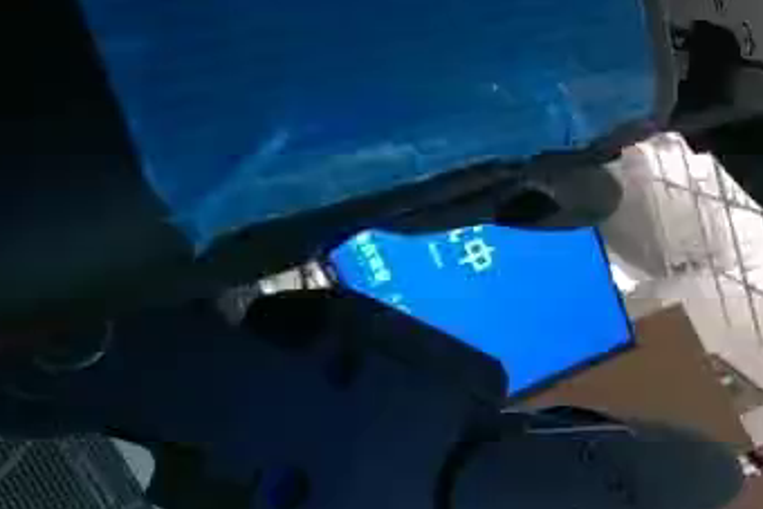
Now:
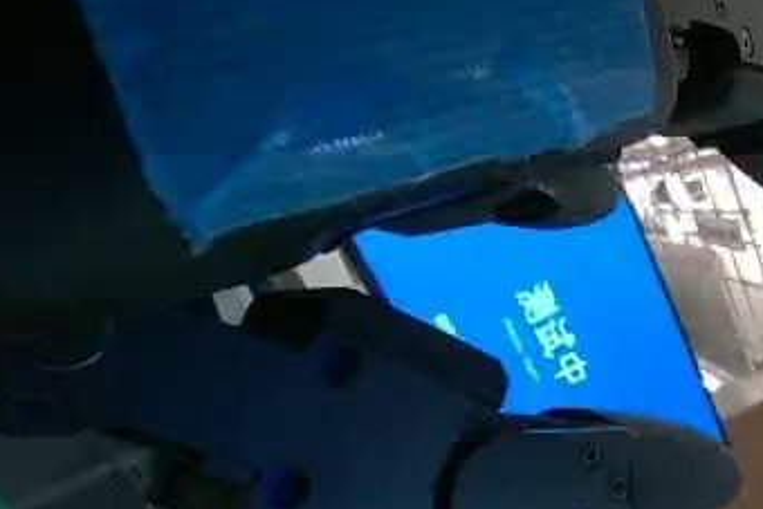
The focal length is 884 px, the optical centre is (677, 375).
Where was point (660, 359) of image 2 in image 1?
[571, 252]
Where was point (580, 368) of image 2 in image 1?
[486, 255]
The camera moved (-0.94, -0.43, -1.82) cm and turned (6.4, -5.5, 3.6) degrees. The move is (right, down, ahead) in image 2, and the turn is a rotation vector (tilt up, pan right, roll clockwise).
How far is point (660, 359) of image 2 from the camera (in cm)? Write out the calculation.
In image 1: (571, 252)
Lens distortion: small
Corrected for the turn = (571, 252) rotated by (-6.4, 5.5, -3.6) degrees = (653, 356)
Disparity in x = 653 − 660 = -7 px, too small to triangulate
Depth by eye ≈ 114.6 cm
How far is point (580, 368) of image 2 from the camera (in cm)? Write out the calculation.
In image 1: (486, 255)
Lens distortion: small
Corrected for the turn = (486, 255) rotated by (-6.4, 5.5, -3.6) degrees = (571, 365)
Disparity in x = 571 − 580 = -9 px, too small to triangulate
Depth by eye ≈ 112.8 cm
